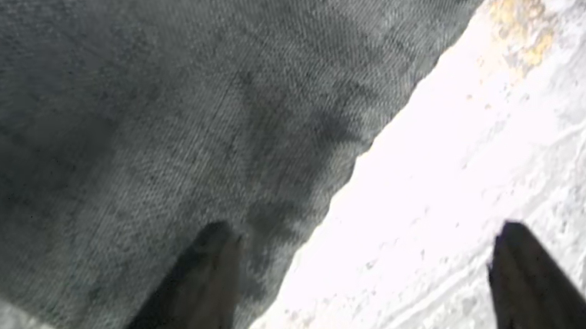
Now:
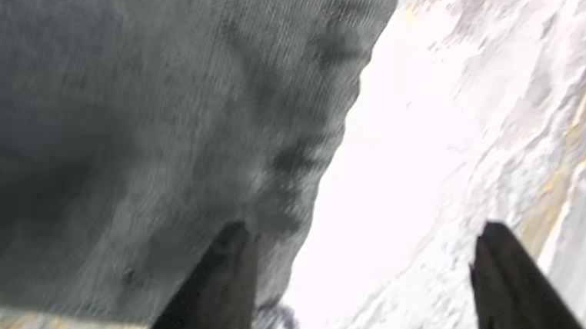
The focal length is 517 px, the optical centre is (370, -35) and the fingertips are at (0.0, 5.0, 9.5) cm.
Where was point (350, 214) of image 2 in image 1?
[441, 169]
